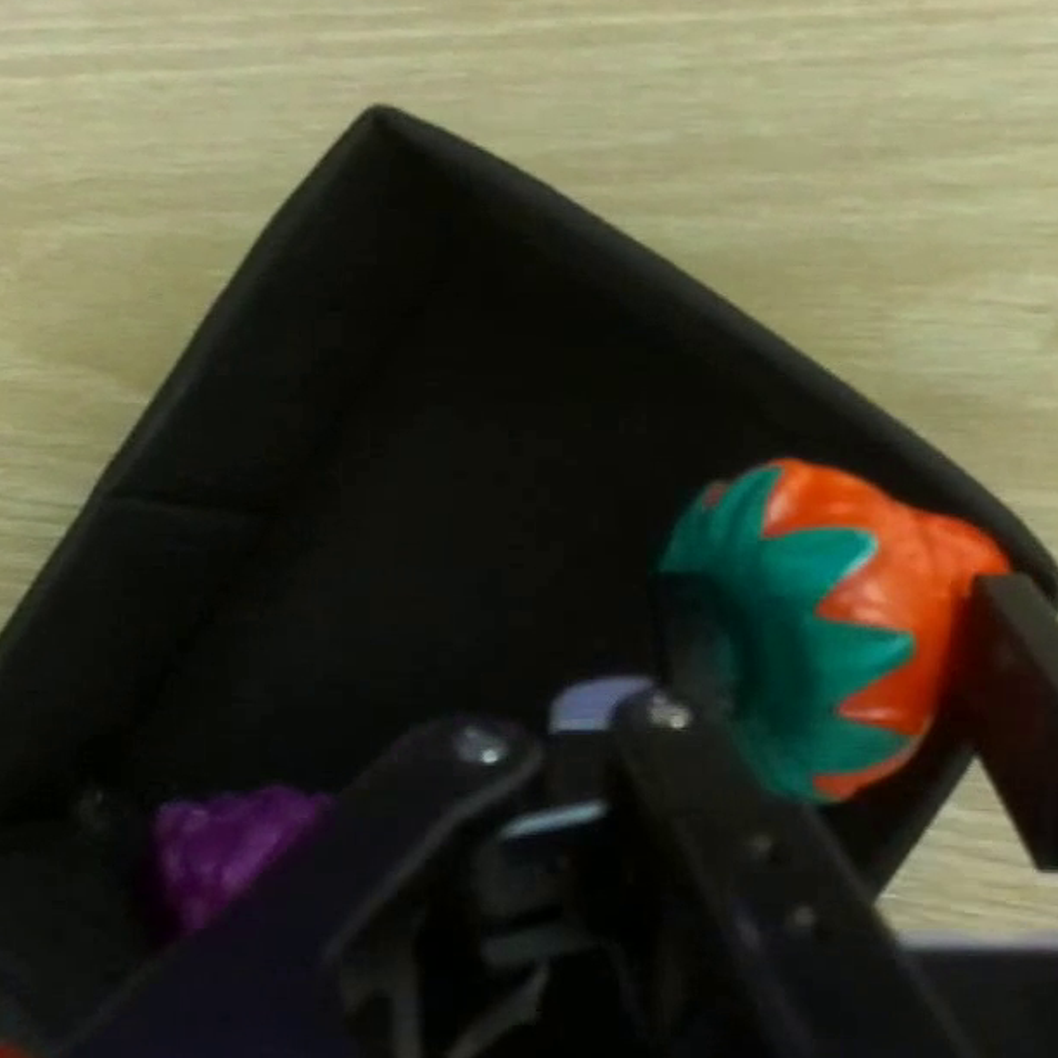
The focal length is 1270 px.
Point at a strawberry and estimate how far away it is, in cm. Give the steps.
Location: (818, 621)
Opposite edges: (659, 558), (944, 692)
Apparent size = √((944 − 659)² + (692 − 558)²) = 315 px
Physical size ≈ 4.1 cm
Depth = focal length × physical size ÷ apparent size = 1270 × 4.1 ÷ 315 = 16.5 cm
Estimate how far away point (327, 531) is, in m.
0.269
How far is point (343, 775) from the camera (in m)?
0.268
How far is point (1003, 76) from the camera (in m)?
0.244
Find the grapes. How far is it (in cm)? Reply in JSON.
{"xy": [232, 849], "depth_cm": 23.0}
